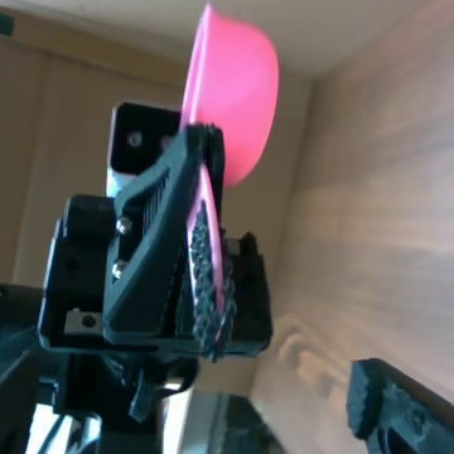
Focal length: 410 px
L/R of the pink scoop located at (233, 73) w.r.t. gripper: right
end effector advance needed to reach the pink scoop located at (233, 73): 3.1 in
